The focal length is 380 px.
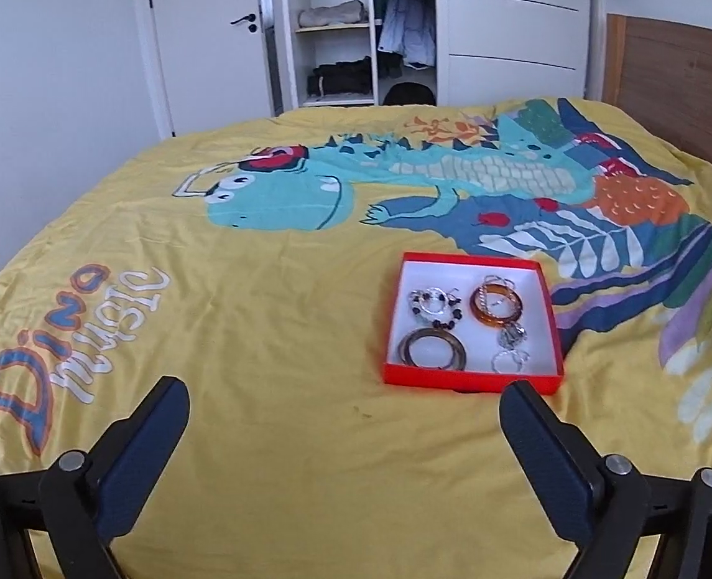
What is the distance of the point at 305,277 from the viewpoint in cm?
57.3

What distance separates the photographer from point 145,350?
0.467m

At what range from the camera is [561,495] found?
0.071 m

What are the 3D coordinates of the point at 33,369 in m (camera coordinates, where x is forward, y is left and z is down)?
(0.419, 0.486, 0.129)

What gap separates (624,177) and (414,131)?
24.71 inches

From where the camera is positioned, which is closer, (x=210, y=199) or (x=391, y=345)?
(x=391, y=345)

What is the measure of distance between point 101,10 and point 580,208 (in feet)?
8.370

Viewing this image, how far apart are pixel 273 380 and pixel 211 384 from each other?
77 millimetres

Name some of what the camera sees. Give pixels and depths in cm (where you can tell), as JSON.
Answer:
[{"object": "amber bangle", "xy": [498, 307]}, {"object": "dark brown bangle", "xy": [434, 348]}, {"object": "shallow red tray", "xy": [473, 381], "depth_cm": 39.2}, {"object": "yellow bedspread", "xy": [274, 347], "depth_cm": 47.3}, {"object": "beaded bracelet", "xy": [437, 307]}]

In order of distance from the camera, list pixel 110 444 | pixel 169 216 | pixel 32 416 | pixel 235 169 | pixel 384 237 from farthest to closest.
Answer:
1. pixel 235 169
2. pixel 169 216
3. pixel 384 237
4. pixel 32 416
5. pixel 110 444

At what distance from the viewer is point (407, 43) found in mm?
1428

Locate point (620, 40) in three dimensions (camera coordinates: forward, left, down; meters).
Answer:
(0.984, -1.042, -0.944)

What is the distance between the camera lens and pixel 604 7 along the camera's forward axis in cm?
108.7

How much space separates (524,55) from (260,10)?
1.393m

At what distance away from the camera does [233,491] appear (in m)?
0.321

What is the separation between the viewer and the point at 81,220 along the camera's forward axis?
2.672ft

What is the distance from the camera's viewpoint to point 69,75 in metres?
1.356

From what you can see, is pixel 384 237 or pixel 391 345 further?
pixel 384 237
